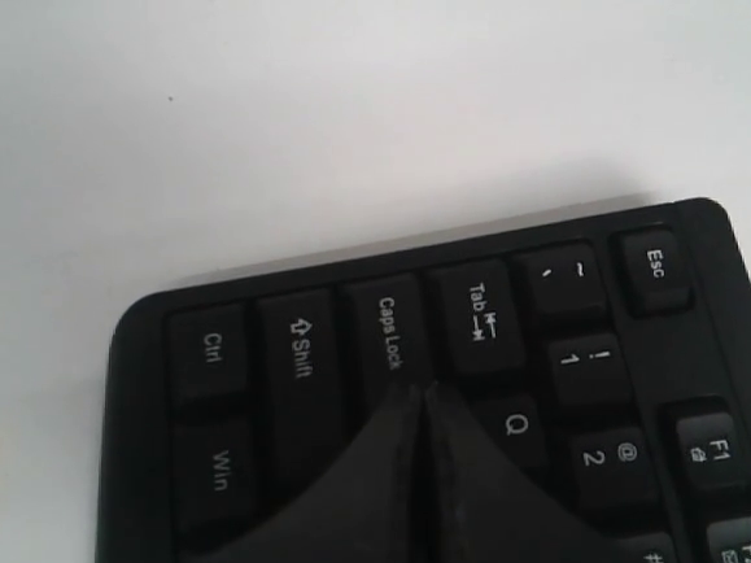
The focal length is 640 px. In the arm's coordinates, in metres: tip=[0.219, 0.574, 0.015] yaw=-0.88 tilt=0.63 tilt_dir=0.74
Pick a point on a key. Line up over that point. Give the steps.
Key: pixel (485, 344)
Where the gripper would land: (421, 464)
Offset right in the image: about 0.013 m
Offset up in the image: about 0.024 m
Image right, in the arm's axes = (cos(yaw), sin(yaw)) = (cos(-0.88), sin(-0.88)) = (0.637, -0.771)
Image up, in the arm's axes = (-sin(yaw), cos(yaw)) = (0.771, 0.637)
Move = offset right * image right + offset up * image up = 0.013 * (0.637, -0.771) + 0.024 * (0.771, 0.637) = (0.027, 0.005) m
Goal = tip + move = (0.219, 0.574) + (0.027, 0.005) = (0.246, 0.579) m
Distance to move = sqrt(0.027^2 + 0.005^2) = 0.027 m
Already lined up (within 0.02 m)? 0.027 >= 0.02, so no
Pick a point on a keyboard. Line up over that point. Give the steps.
Keyboard: pixel (601, 343)
Where the gripper would land: (421, 464)
Offset right in the image: about 0.036 m
Offset up in the image: about 0.025 m
Image right, in the arm's axes = (cos(yaw), sin(yaw)) = (cos(-0.88), sin(-0.88)) = (0.637, -0.771)
Image up, in the arm's axes = (-sin(yaw), cos(yaw)) = (0.771, 0.637)
Move = offset right * image right + offset up * image up = 0.036 * (0.637, -0.771) + 0.025 * (0.771, 0.637) = (0.042, -0.012) m
Goal = tip + move = (0.219, 0.574) + (0.042, -0.012) = (0.261, 0.562) m
Distance to move = sqrt(0.042^2 + (-0.012)^2) = 0.044 m
Already lined up (within 0.02 m)? 0.044 >= 0.02, so no
